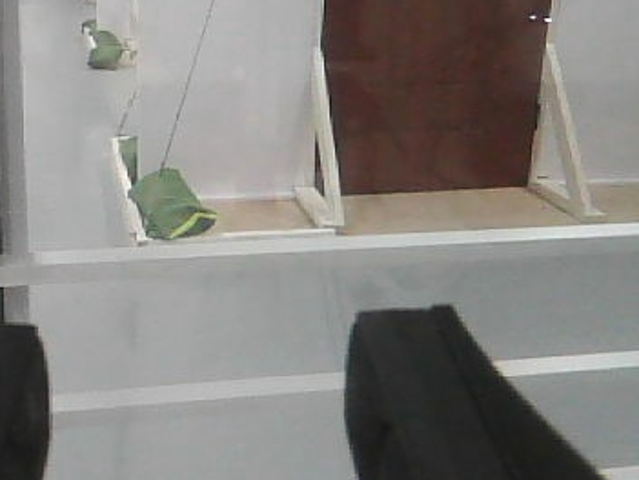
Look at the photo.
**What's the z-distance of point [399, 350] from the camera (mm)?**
107mm.

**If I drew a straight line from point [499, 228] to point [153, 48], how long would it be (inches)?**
6.9in.

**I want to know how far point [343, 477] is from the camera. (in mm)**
446mm.

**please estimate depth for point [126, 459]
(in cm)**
40.8cm.

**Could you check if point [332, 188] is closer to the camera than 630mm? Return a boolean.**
True

